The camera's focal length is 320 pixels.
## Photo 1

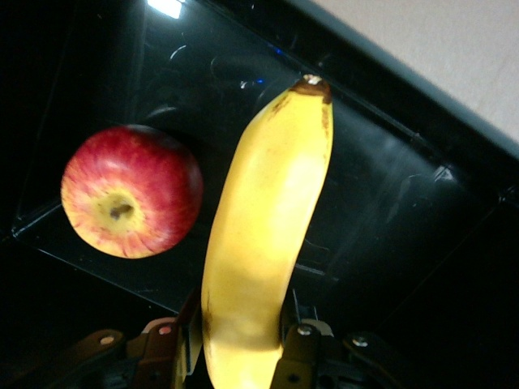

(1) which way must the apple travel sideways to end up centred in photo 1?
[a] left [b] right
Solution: b
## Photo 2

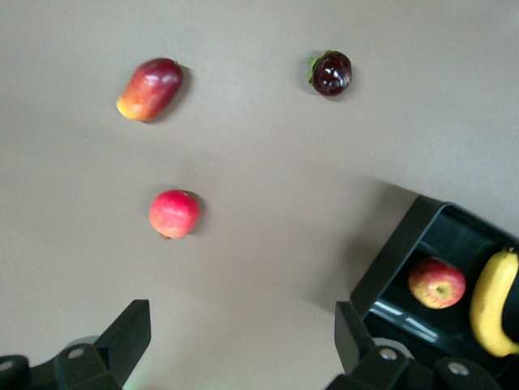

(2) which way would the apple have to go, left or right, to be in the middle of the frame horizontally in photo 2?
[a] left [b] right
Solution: a
